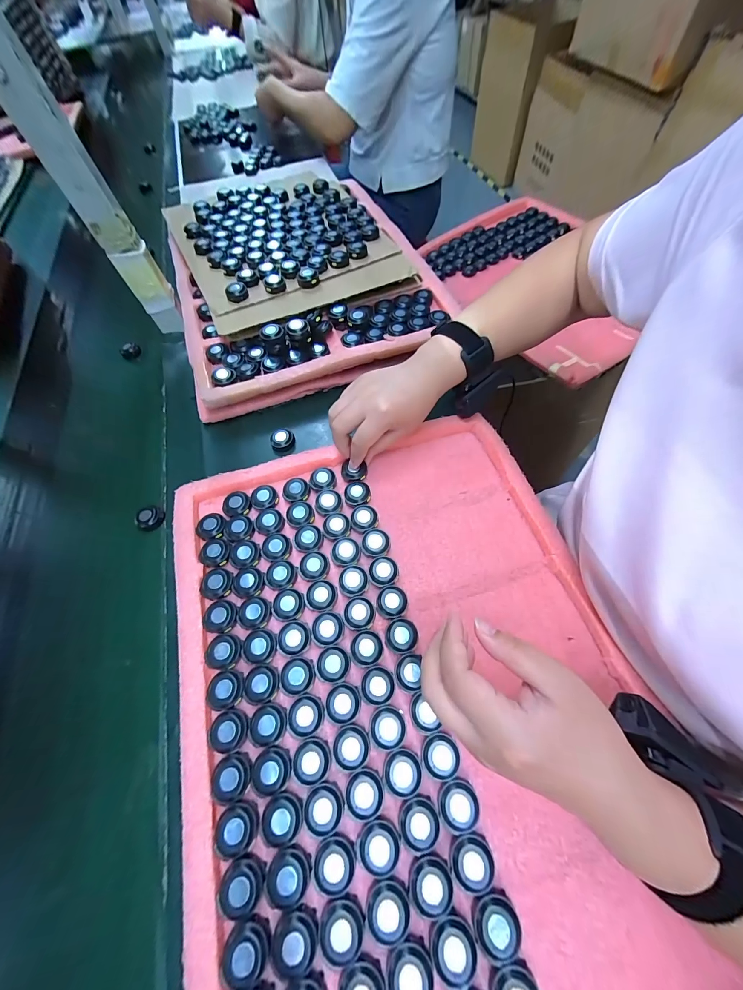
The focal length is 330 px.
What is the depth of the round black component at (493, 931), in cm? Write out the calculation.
Edges: (484, 895), (511, 960)
Actual size ≈ 4.6 cm
Apparent size = √((511 - 484)² + (960 - 895)²) = 70 px
Distance = focal length · actual size / apparent size = 330 · 4.6 / 70 = 21.7 cm
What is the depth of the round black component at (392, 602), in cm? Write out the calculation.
Edges: (392, 585), (392, 619)
Actual size ≈ 3.2 cm
Apparent size = 619 - 585 = 34 px
Distance = focal length · actual size / apparent size = 330 · 3.2 / 34 = 31.1 cm
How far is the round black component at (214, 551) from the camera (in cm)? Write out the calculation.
Edges: (199, 553), (229, 553)
Actual size ≈ 3.1 cm
Apparent size = 229 - 199 = 30 px
Distance = focal length · actual size / apparent size = 330 · 3.1 / 30 = 34.1 cm
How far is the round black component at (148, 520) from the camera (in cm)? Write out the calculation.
Edges: (135, 519), (165, 519)
Actual size ≈ 3.6 cm
Apparent size = 165 - 135 = 30 px
Distance = focal length · actual size / apparent size = 330 · 3.6 / 30 = 39.6 cm
